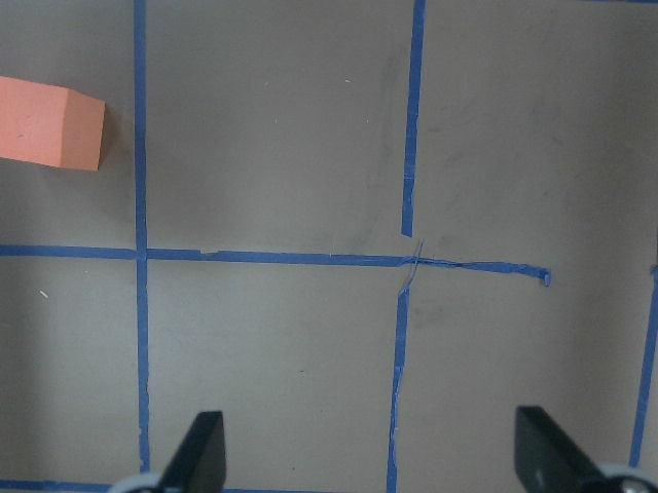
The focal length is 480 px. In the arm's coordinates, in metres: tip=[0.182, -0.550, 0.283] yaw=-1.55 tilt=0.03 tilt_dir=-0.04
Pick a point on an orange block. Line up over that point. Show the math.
Orange block: at (51, 123)
Where the gripper would land: (346, 287)
Gap right in the picture ≈ -0.225 m
Gap up in the picture ≈ 0.143 m
Picture right, in the arm's axes = (cos(yaw), sin(yaw)) = (cos(-1.55), sin(-1.55)) = (0.021, -1.000)
Picture up, in the arm's axes = (-sin(yaw), cos(yaw)) = (1.000, 0.021)
Move = gap right × picture right + gap up × picture up = -0.225 × (0.021, -1.000) + 0.143 × (1.000, 0.021) = (0.138, 0.228) m
Goal = tip + move = (0.182, -0.550) + (0.138, 0.228) = (0.320, -0.322) m
Length of the move = √(0.138² + 0.228²) = 0.267 m
Already lined up (within 0.02 m)? 0.267 ≥ 0.02, so no
